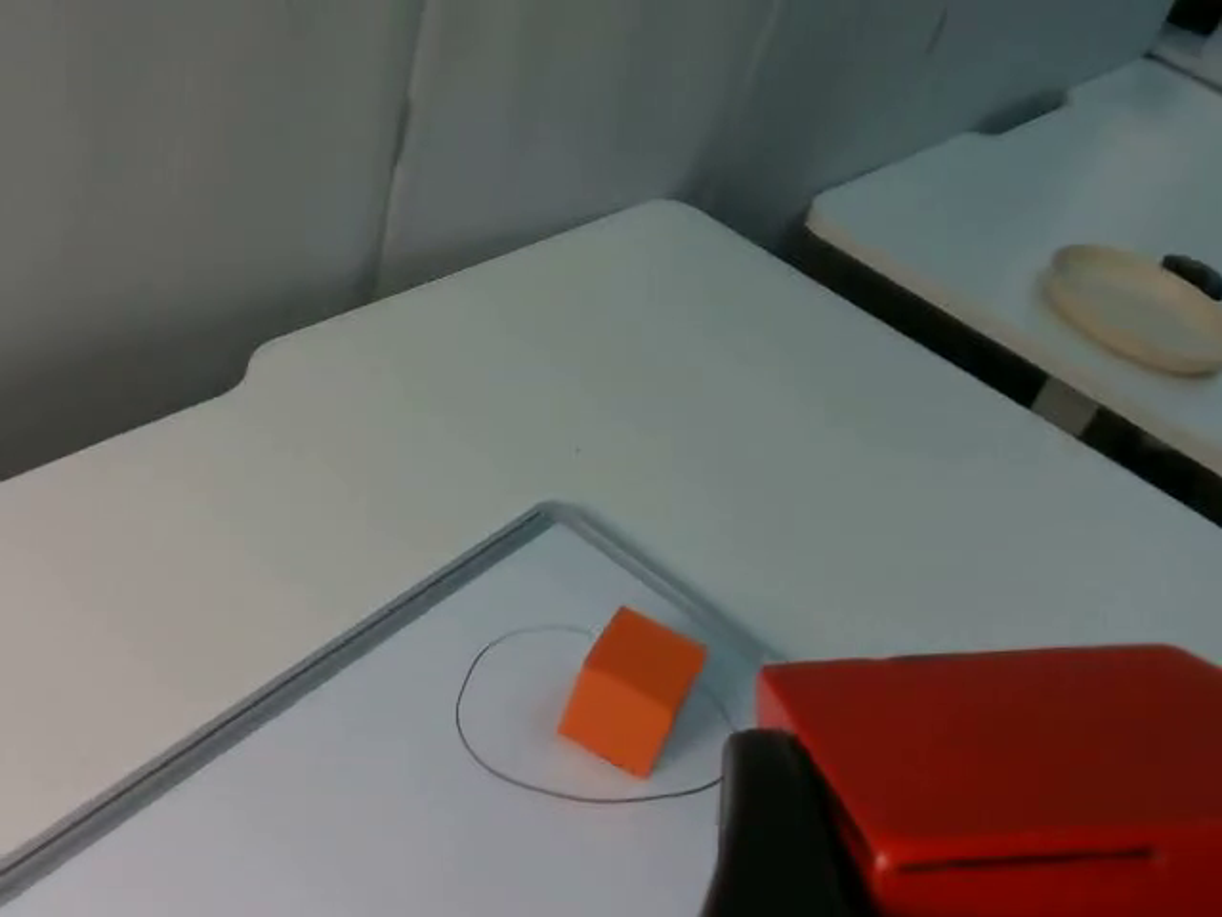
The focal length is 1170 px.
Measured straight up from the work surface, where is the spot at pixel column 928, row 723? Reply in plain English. Its height is 378 mm.
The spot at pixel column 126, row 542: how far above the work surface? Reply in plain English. Its height is 0 mm.
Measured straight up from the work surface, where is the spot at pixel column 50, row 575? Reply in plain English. Its height is 0 mm.
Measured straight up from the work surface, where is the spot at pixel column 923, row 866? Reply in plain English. It's 383 mm up.
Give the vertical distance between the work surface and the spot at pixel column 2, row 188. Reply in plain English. It's 146 mm up.
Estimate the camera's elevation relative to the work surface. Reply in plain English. The camera is at 460 mm.
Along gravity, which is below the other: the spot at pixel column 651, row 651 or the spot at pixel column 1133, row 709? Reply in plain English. The spot at pixel column 651, row 651 is lower.
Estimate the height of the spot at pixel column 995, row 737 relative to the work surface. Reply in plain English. Its height is 381 mm.
